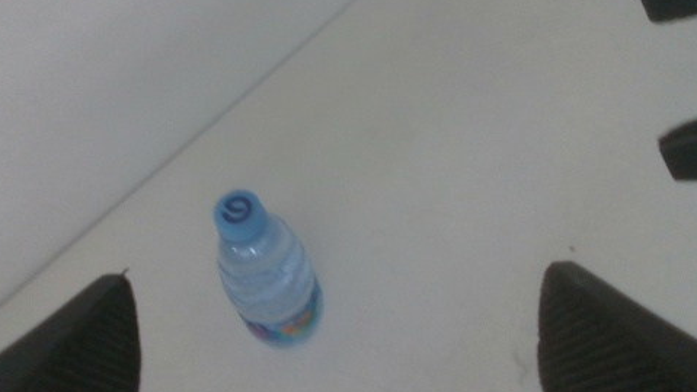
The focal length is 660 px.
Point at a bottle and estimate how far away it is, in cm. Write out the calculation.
Pixel: (265, 267)
Edge pixels: (224, 287), (302, 248)
Size in pixels = sqrt((302 - 224)^2 + (287 - 248)^2) = 87 px
True size: about 6.1 cm
Depth = focal length * true size / size in pixels = 660 * 6.1 / 87 = 46.3 cm
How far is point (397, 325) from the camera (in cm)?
52.1
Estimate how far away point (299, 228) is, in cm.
59.3
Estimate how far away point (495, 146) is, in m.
0.60
